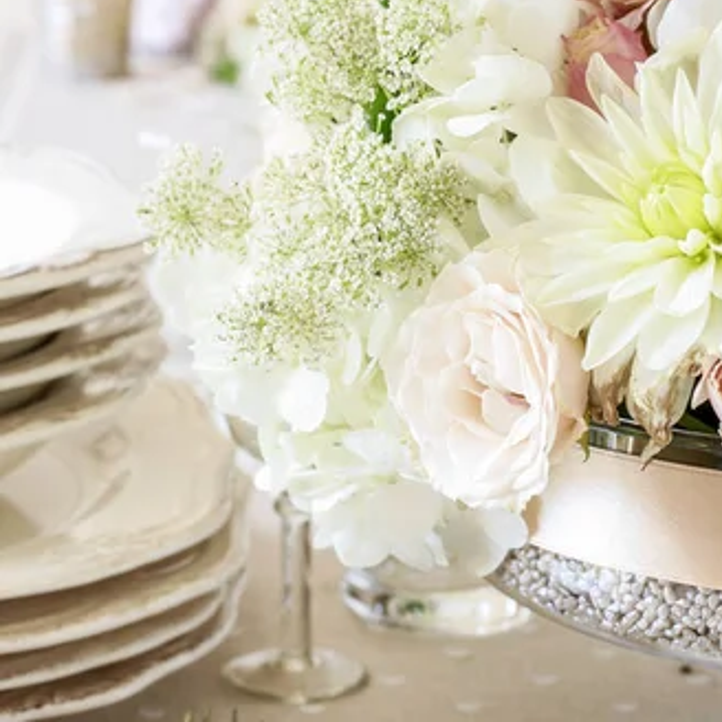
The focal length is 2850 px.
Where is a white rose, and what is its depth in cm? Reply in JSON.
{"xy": [487, 386], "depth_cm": 93.3}
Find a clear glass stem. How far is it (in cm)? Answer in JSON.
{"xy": [296, 584], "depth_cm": 115.7}
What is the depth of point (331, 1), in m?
0.999
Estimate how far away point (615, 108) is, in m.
0.927
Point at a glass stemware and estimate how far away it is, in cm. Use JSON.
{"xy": [293, 624], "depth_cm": 115.2}
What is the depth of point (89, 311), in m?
1.095
